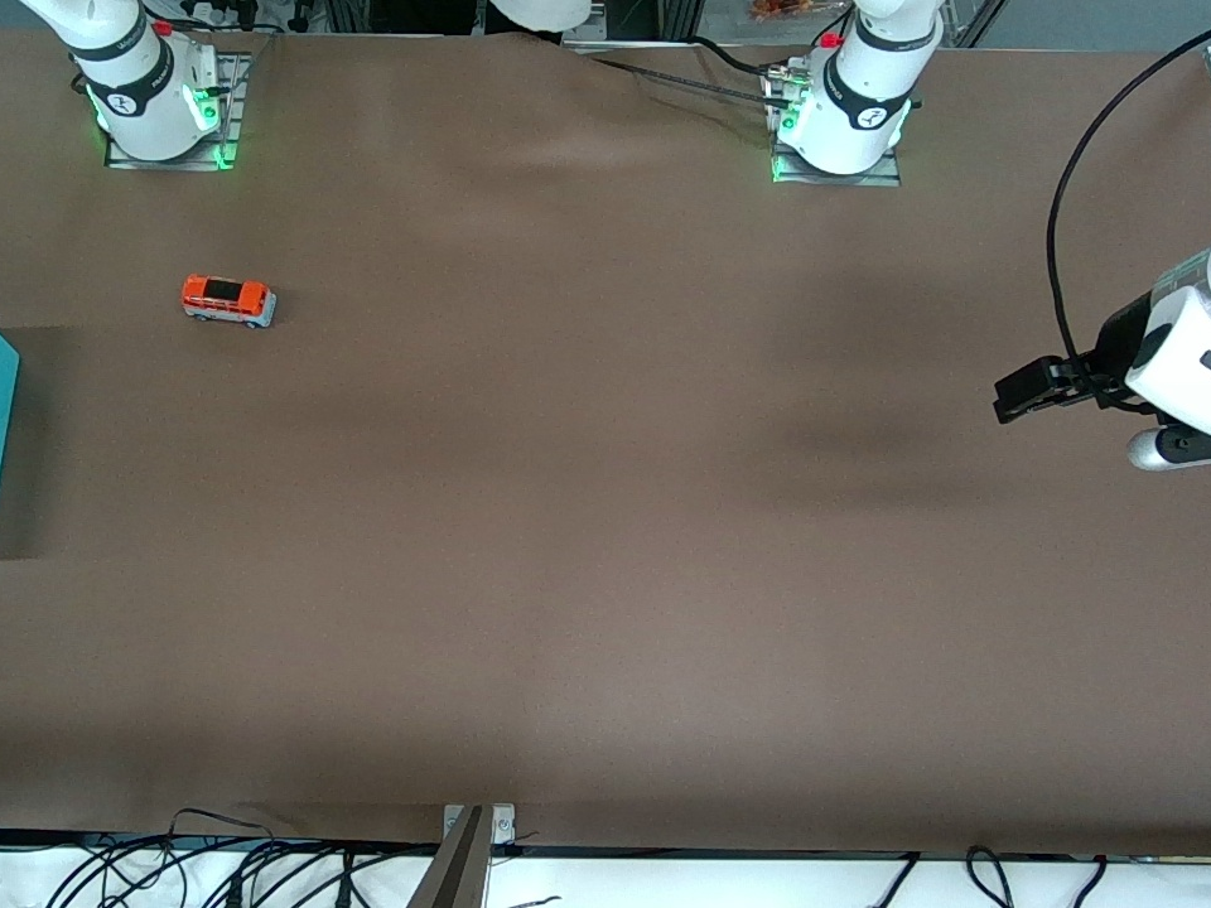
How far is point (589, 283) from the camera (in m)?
1.186
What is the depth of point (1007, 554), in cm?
106.2
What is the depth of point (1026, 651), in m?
1.023
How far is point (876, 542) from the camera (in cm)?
106.4
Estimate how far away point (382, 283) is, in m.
1.188
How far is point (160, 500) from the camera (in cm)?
108.4
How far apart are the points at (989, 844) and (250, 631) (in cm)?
91.3
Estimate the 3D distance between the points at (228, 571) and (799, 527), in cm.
73.8
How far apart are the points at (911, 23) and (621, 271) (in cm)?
45.3
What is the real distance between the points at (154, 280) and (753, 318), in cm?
86.1
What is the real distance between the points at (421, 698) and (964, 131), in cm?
117.0
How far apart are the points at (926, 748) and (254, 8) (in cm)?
226.8
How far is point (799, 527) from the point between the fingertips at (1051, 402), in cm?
38.8
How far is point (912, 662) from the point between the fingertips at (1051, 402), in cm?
43.0
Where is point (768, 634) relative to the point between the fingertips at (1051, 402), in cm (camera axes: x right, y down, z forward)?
-14.2, 27.0, 31.1
